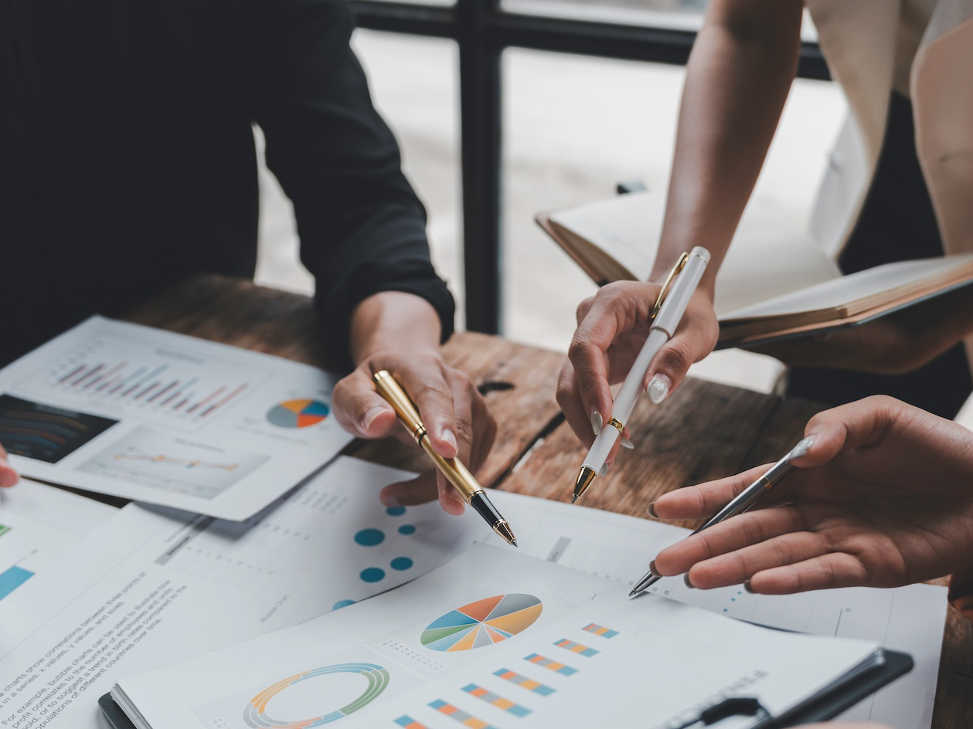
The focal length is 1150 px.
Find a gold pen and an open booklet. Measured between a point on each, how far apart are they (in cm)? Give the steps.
Gold pen: pixel (440, 462), depth ~ 55.1 cm
Open booklet: pixel (762, 269), depth ~ 75.6 cm
Offset in the image plane ~ 23.0 cm
Depth offset = 75.6 - 55.1 = 20.5 cm
Straight-line distance = sqrt(offset in the image plane**2 + depth offset**2) = sqrt(23.0**2 + 20.5**2) = 30.8 cm
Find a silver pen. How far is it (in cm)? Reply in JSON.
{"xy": [736, 505], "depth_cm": 51.0}
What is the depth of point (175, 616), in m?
0.513
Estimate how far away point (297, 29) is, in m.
0.832
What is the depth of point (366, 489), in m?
0.607
